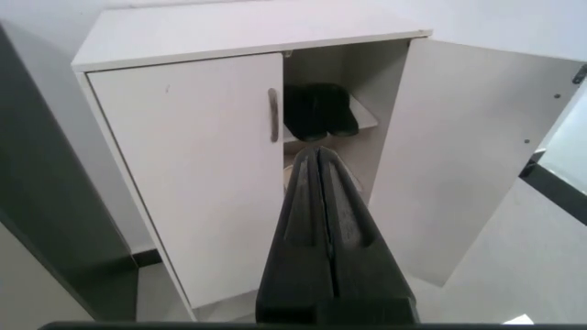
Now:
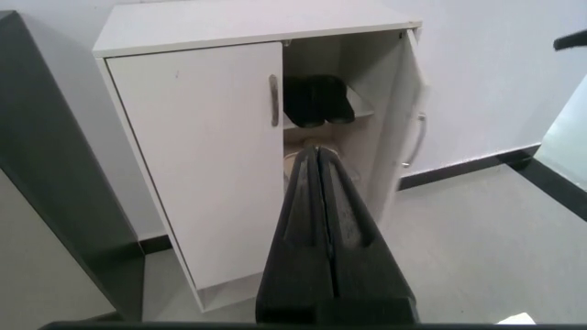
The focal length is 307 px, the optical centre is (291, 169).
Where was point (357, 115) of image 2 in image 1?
[361, 127]
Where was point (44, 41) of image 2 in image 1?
[26, 48]
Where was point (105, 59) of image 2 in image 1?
[87, 73]
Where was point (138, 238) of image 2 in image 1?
[132, 252]
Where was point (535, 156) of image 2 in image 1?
[539, 162]
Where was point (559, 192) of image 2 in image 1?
[564, 200]
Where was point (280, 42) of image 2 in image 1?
[280, 53]
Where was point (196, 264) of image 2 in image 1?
[191, 283]
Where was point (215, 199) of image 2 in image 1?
[211, 217]
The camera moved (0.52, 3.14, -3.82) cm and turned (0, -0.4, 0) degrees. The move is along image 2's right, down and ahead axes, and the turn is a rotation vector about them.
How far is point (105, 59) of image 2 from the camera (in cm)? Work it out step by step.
Same point in image 1: (87, 73)
Lens distortion: small
With the camera's turn undone = (87, 73) rotated by (0, 0.4, 0) degrees = (90, 73)
Shift in x = 90 - 105 = -15 px
Pixels from centre = 90 - 291 = -201 px
Depth = (focal length × move right - pixels from centre × move ahead) / shift = (307 × 0.52 - (-201) × (-3.82)) / (-15) = (159.64 - 767.82) / (-15) = -608.18 / (-15) = 40.5 cm
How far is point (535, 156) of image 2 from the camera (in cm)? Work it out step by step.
Same point in image 1: (539, 162)
Lens distortion: small
With the camera's turn undone = (539, 162) rotated by (0, 0.4, 0) degrees = (543, 162)
Shift in x = 543 - 535 = 8 px, too small to triangulate
Depth ≈ 152.2 cm
